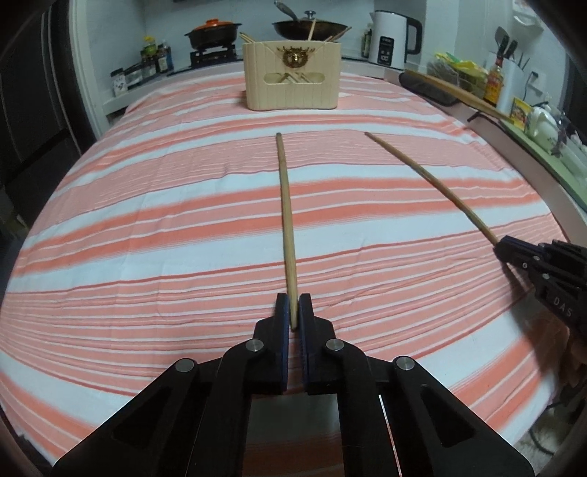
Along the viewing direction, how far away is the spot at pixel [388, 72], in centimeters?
56.5 centimeters

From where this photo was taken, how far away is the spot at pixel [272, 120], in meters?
0.300 meters

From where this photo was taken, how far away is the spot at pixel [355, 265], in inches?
5.6 inches

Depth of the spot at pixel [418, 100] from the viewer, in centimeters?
43.7 centimeters

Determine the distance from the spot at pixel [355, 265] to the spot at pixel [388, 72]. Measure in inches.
31.3 inches

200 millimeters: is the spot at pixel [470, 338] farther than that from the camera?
no

